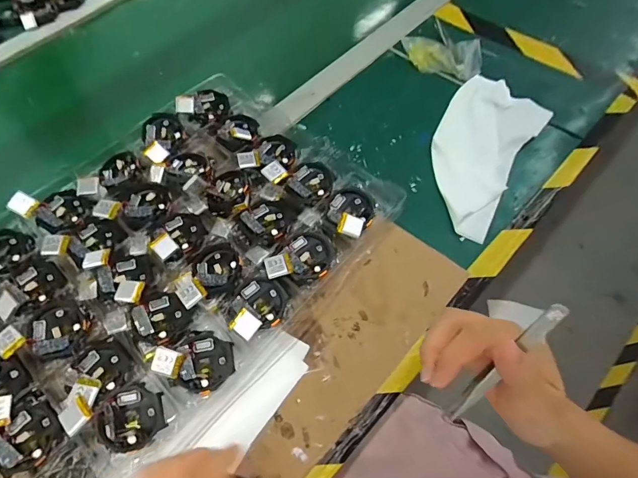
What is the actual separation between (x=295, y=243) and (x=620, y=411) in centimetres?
124.3

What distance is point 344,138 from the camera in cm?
50.0

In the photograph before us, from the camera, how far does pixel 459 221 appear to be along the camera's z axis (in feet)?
1.40

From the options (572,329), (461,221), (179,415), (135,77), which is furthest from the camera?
(572,329)

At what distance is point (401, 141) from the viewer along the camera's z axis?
1.605 ft

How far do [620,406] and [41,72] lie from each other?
156.3cm

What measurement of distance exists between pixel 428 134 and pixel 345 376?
311 mm

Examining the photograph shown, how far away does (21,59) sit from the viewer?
587mm

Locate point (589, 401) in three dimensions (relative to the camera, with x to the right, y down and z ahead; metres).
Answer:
(0.807, 0.492, 1.209)

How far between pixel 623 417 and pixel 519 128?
42.23 inches

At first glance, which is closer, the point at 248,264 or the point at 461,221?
the point at 248,264

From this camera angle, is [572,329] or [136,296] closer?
[136,296]

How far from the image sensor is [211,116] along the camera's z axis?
466 mm

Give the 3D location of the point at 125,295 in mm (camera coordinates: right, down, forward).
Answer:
(-179, 52, 335)

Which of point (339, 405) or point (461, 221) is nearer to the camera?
point (339, 405)

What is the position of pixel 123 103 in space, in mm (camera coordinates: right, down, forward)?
(-296, -204, 561)

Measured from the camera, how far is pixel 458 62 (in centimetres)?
55.3

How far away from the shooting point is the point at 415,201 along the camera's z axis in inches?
17.66

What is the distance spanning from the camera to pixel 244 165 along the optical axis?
412mm

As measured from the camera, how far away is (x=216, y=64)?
1.950 ft

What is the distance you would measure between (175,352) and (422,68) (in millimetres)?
489

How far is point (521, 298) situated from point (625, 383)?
351 millimetres

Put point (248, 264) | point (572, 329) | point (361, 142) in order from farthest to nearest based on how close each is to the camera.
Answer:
point (572, 329) > point (361, 142) > point (248, 264)
